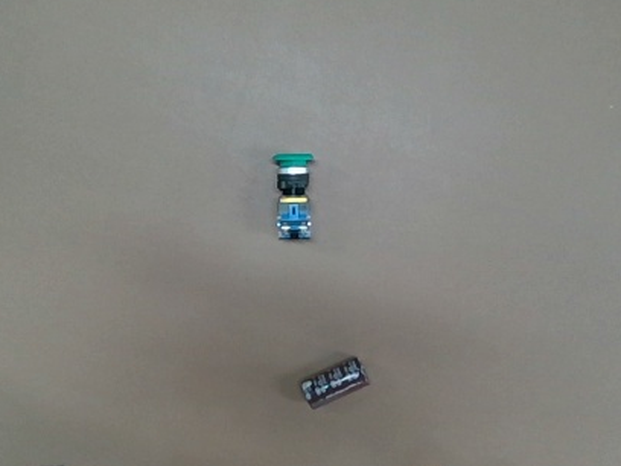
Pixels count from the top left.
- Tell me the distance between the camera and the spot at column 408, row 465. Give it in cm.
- The camera is separated from the spot at column 408, row 465 by 59.4 cm.
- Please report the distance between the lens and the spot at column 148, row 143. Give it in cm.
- Measured from the camera, the spot at column 148, row 143 is 56.6 cm away.
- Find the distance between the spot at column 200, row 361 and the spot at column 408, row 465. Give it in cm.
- distance from the spot at column 200, row 361 to the spot at column 408, row 465 is roughly 23.9 cm
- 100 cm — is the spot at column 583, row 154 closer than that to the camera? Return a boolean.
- True
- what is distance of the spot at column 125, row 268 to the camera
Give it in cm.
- The distance between the lens and the spot at column 125, row 268 is 57.6 cm.
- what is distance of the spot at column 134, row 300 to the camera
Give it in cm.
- The distance from the camera to the spot at column 134, row 300 is 57.9 cm.
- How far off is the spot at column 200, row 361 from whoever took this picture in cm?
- From where the picture was taken, the spot at column 200, row 361 is about 58.4 cm away.
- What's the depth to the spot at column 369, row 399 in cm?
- From the look of it, the spot at column 369, row 399 is 58.8 cm from the camera.
